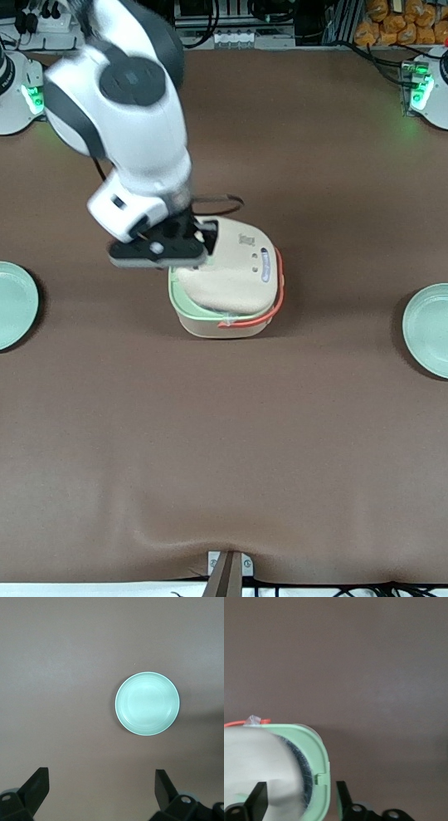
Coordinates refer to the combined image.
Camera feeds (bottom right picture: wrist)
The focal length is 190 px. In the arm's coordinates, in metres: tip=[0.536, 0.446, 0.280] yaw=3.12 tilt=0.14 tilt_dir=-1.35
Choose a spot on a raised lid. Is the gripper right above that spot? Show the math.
Raised lid: pixel (235, 763)
Where the gripper would land: (311, 760)
Offset right in the picture ≈ -0.064 m
Offset up in the picture ≈ 0.014 m
Picture right, in the arm's axes = (cos(yaw), sin(yaw)) = (cos(3.12), sin(3.12)) = (-1.000, 0.022)
Picture up, in the arm's axes = (-sin(yaw), cos(yaw)) = (-0.022, -1.000)
Move = offset right × picture right + offset up × picture up = -0.064 × (-1.000, 0.022) + 0.014 × (-0.022, -1.000) = (0.064, -0.015) m
New position = tip + move = (0.536, 0.446) + (0.064, -0.015) = (0.600, 0.431) m
Distance to move = √(0.064² + (-0.015)²) = 0.066 m
Lined up (within 0.02 m)? 0.066 ≥ 0.02, so no
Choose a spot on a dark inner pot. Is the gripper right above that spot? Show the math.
Dark inner pot: pixel (304, 774)
Where the gripper would land: (311, 760)
Offset right in the picture ≈ -0.009 m
Offset up in the picture ≈ -0.018 m
Picture right, in the arm's axes = (cos(yaw), sin(yaw)) = (cos(3.12), sin(3.12)) = (-1.000, 0.022)
Picture up, in the arm's axes = (-sin(yaw), cos(yaw)) = (-0.022, -1.000)
Move = offset right × picture right + offset up × picture up = -0.009 × (-1.000, 0.022) + (-0.018) × (-0.022, -1.000) = (0.009, 0.018) m
New position = tip + move = (0.536, 0.446) + (0.009, 0.018) = (0.545, 0.464) m
Distance to move = √(0.009² + 0.018²) = 0.02012 m
Lined up (within 0.02 m)? 0.02012 ≥ 0.02, so no
